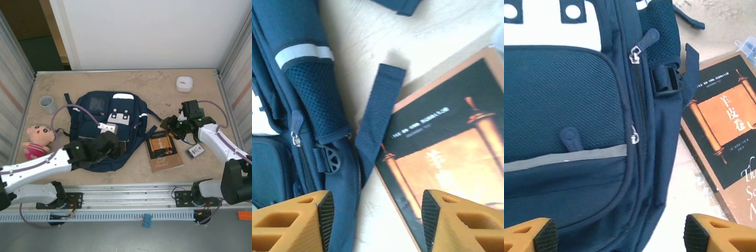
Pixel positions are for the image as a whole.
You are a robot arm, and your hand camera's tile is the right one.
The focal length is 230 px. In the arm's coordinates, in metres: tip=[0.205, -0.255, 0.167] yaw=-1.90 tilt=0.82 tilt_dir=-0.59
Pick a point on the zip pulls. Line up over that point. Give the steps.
Zip pulls: pixel (634, 136)
Spot straight below the gripper: (588, 223)
Gap right in the image ≈ 0.034 m
Gap up in the image ≈ 0.069 m
Image right, in the arm's axes = (cos(yaw), sin(yaw)) = (cos(-1.90), sin(-1.90)) = (-0.323, -0.946)
Image up, in the arm's axes = (-sin(yaw), cos(yaw)) = (0.946, -0.323)
Move = gap right × image right + gap up × image up = 0.034 × (-0.323, -0.946) + 0.069 × (0.946, -0.323) = (0.054, -0.054) m
Target = tip + move = (0.205, -0.255) + (0.054, -0.054) = (0.259, -0.309) m
Distance to move = √(0.054² + (-0.054)²) = 0.076 m
Already lined up (within 0.02 m)? 0.076 ≥ 0.02, so no
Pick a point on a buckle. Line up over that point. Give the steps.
Buckle: pixel (665, 80)
Spot straight below the gripper: (588, 223)
Gap right in the image ≈ 0.071 m
Gap up in the image ≈ 0.134 m
Image right, in the arm's axes = (cos(yaw), sin(yaw)) = (cos(-1.90), sin(-1.90)) = (-0.323, -0.946)
Image up, in the arm's axes = (-sin(yaw), cos(yaw)) = (0.946, -0.323)
Move = gap right × image right + gap up × image up = 0.071 × (-0.323, -0.946) + 0.134 × (0.946, -0.323) = (0.104, -0.110) m
Target = tip + move = (0.205, -0.255) + (0.104, -0.110) = (0.309, -0.365) m
Distance to move = √(0.104² + (-0.110)²) = 0.151 m
Already lined up (within 0.02 m)? 0.151 ≥ 0.02, so no
